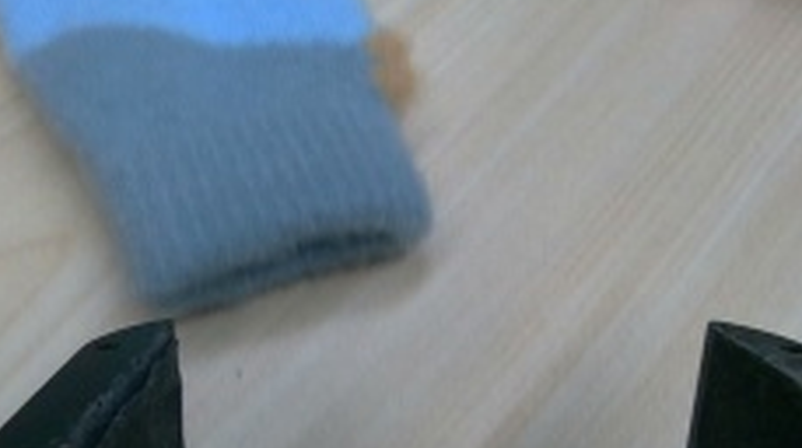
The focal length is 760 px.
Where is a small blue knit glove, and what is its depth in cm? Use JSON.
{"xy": [183, 26], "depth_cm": 15.9}
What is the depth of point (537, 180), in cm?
15.5
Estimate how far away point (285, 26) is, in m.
0.161
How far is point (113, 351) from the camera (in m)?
0.086
